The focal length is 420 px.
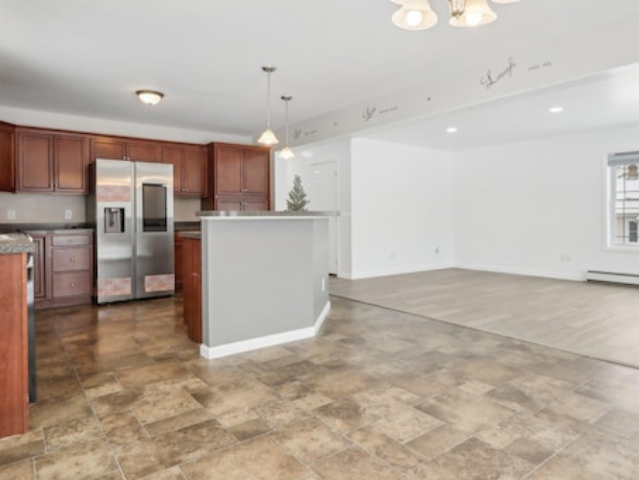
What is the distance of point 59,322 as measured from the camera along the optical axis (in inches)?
173

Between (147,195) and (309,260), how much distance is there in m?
3.03

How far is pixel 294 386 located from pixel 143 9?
9.34 ft

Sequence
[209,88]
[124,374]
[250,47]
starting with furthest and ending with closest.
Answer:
[209,88], [250,47], [124,374]

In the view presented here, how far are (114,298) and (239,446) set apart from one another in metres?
4.10

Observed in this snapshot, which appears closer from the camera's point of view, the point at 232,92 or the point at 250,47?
the point at 250,47

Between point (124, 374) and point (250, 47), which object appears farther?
point (250, 47)

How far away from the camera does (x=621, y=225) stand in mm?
6925

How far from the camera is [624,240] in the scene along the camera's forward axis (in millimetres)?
6880

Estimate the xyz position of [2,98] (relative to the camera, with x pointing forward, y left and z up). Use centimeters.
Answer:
(514, 389, 174)

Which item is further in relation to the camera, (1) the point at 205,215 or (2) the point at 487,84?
(2) the point at 487,84

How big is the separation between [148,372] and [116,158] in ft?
13.5

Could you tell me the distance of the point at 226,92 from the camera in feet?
16.5

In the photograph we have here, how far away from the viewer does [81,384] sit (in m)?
2.71

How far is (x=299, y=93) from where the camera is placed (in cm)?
520

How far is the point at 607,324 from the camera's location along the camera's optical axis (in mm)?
4234

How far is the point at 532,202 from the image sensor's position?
7766 mm

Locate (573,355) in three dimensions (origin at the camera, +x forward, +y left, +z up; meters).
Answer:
(3.30, -1.97, -0.90)

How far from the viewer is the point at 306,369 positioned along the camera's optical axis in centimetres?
298

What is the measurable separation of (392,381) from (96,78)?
425cm

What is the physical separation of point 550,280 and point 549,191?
159 cm

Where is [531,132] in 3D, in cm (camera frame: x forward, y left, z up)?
(696, -345, 176)

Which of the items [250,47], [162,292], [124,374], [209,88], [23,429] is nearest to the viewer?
[23,429]
